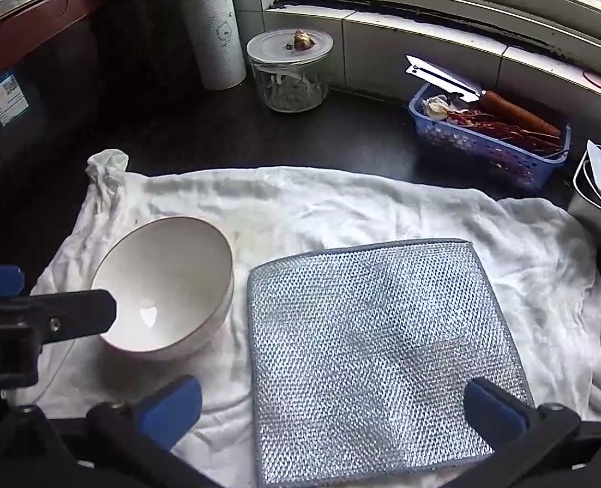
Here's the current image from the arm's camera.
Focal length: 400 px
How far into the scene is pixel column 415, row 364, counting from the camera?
26.7 centimetres
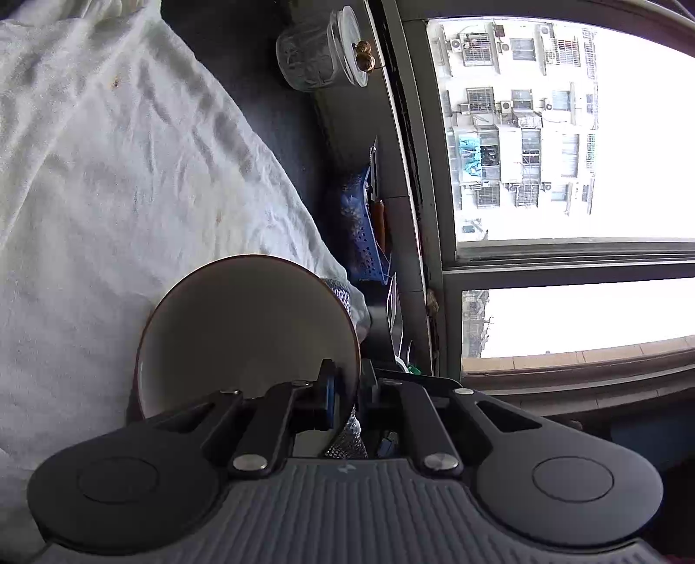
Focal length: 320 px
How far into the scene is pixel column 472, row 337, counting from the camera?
85.8 centimetres
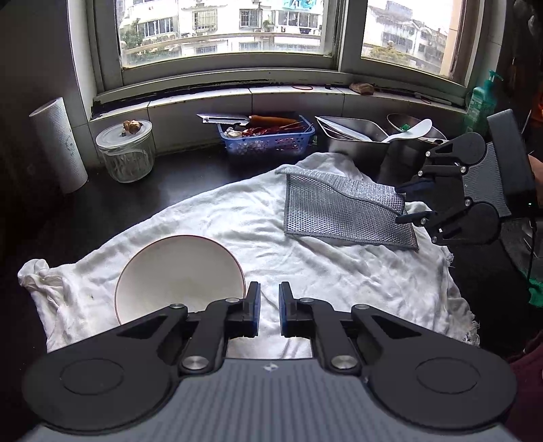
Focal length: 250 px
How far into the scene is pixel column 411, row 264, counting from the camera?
28.9 centimetres
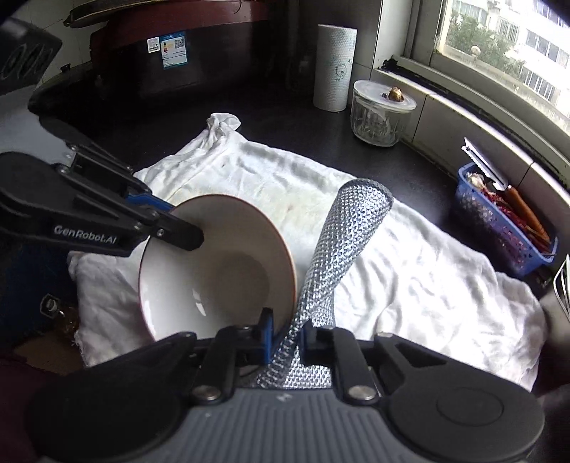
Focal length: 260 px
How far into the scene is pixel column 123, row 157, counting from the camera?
35.2 centimetres
